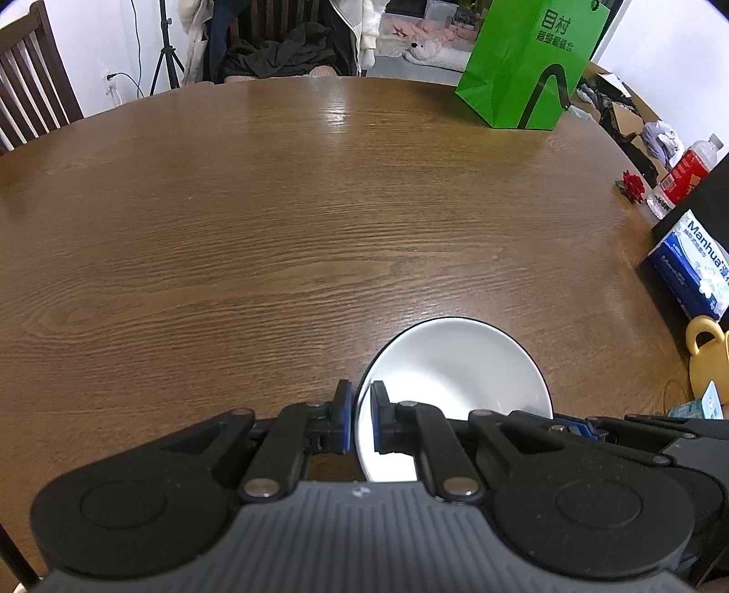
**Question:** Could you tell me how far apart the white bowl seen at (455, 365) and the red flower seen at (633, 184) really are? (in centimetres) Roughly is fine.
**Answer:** approx. 54 cm

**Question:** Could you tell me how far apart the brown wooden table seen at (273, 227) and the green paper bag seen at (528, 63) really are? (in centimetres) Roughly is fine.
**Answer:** approx. 40 cm

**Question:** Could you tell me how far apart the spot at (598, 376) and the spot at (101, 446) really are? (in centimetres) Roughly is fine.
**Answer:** approx. 43 cm

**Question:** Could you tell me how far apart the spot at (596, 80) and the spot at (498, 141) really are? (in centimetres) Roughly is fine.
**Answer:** approx. 235 cm

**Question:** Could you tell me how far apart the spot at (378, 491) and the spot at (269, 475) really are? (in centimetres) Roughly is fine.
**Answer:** approx. 2 cm

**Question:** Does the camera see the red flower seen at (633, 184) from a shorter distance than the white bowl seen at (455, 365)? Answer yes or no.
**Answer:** no

